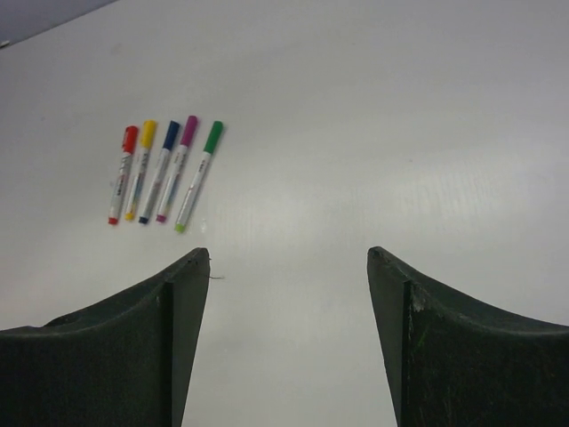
Need to know the nearer one: the red-capped pen at (x=123, y=173) or point (x=537, y=124). point (x=537, y=124)
Please tell me the depth of point (x=448, y=115) as seen from the camera. 33.2cm
Can you tell how far the green-capped pen at (x=200, y=174) is from the camera? 41.8cm
Checking: how far is point (x=172, y=246) from my camera right now? 40.6cm
Estimate the distance from the camera to point (x=9, y=309). 47.8cm
Report the depth value at point (x=195, y=85). 47.3cm
What depth would a depth sensor at the camera report for point (x=405, y=260)? 30.8cm
Guess how far point (x=335, y=311) is from the lens. 31.7cm
